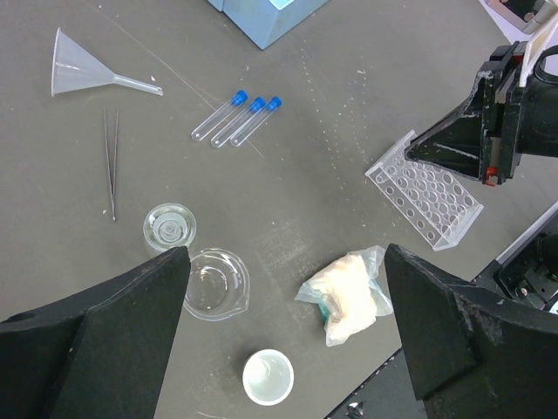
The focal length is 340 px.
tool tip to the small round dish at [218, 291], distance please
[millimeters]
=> 210
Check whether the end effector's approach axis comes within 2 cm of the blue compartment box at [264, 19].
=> nope
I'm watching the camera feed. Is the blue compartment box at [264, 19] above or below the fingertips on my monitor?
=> above
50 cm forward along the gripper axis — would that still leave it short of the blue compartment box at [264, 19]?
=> nope
